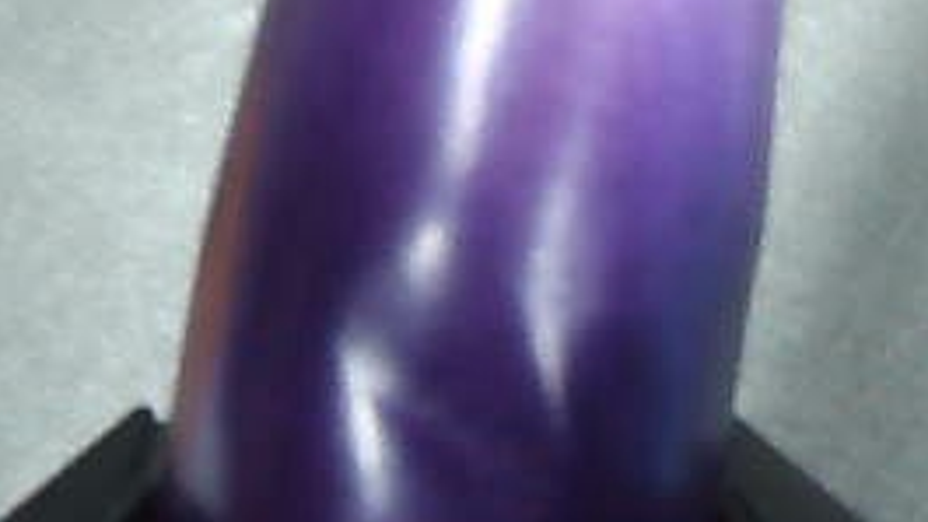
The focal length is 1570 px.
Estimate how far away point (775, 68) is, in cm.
9.2
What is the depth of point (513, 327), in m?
0.081
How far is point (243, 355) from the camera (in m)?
0.086
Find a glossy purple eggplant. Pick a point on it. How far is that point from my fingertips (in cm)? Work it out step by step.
Where the fingertips would meet: pixel (422, 451), depth ≈ 12.3 cm
Glossy purple eggplant: pixel (523, 117), depth ≈ 8.3 cm
Forward = object depth − fingertip depth = 8.3 − 12.3 = -4.0 cm
Right of the fingertips ≈ 0.5 cm
Down from the fingertips ≈ -2.7 cm
Straight-line distance = √(forward² + right² + down²) = √((-4.0)² + 0.5² + (-2.7)²) = 4.9 cm
